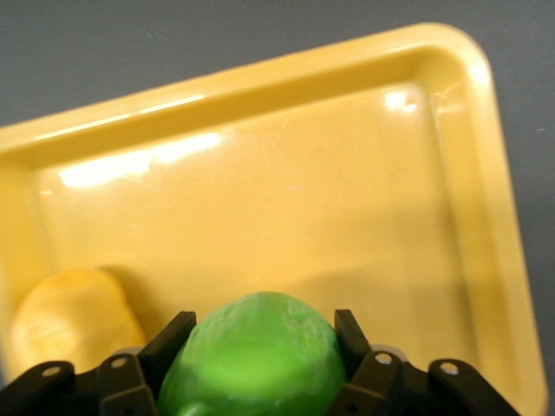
range to the tray floor seen at 286,209	23.0 centimetres.
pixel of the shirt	Not in the image.
